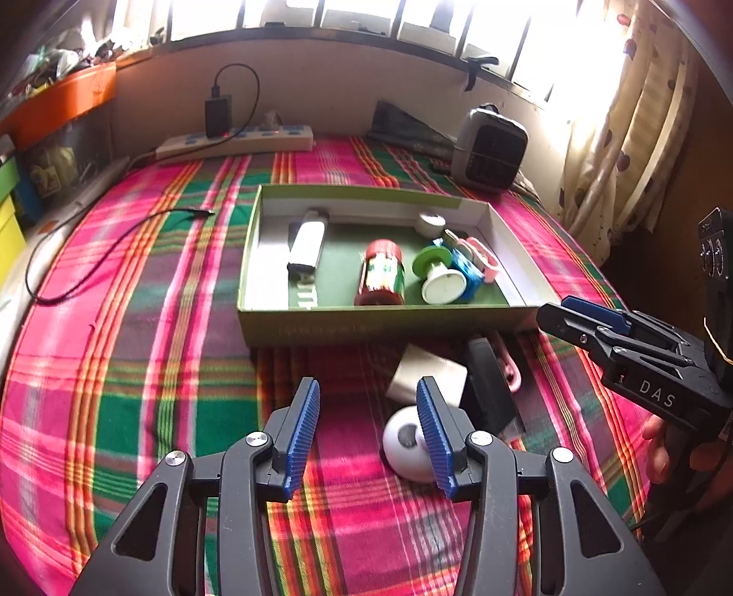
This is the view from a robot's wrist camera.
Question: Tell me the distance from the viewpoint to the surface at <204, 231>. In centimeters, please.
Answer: 22.1 centimeters.

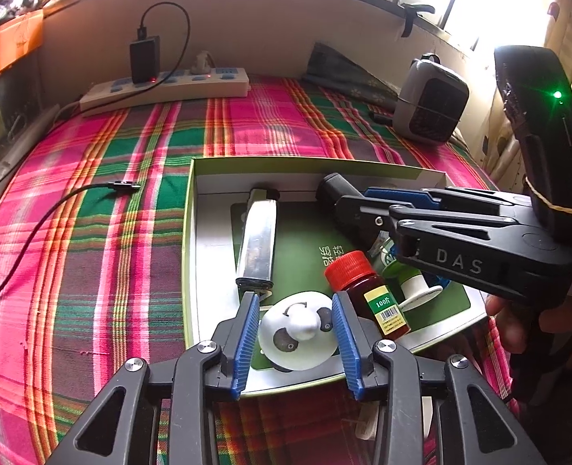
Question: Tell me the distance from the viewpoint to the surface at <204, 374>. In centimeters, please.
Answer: 6.8 centimeters.

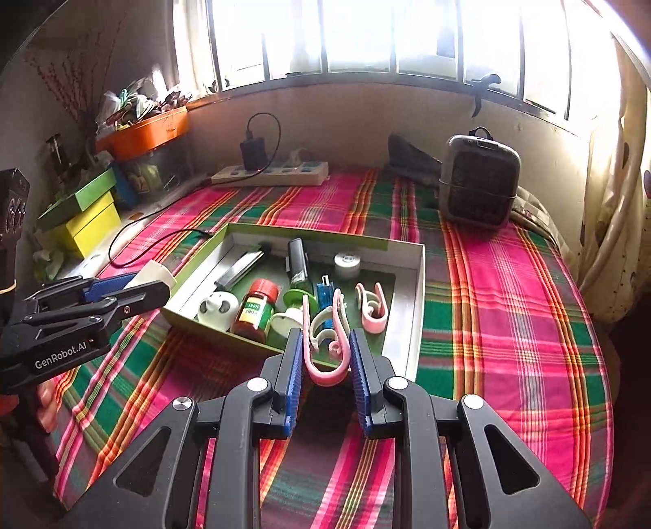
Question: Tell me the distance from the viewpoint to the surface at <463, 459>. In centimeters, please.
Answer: 4.9 centimeters.

